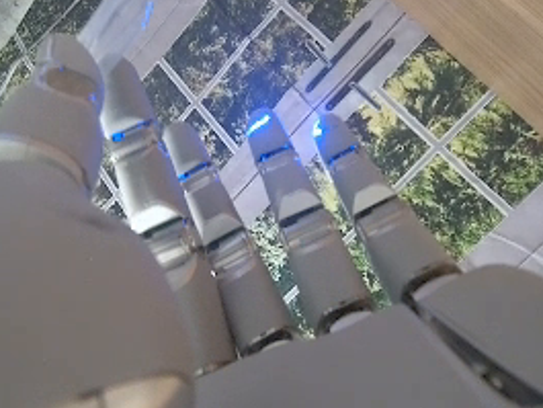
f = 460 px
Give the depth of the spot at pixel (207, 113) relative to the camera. Close to 74.5 cm.
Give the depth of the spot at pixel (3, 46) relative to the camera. Close to 99.2 cm.
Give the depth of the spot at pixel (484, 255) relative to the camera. Close to 55.7 cm.
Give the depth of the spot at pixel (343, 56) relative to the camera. Close to 68.2 cm.
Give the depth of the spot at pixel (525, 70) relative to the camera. Close to 49.9 cm.
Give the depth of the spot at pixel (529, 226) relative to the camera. Close to 54.9 cm.
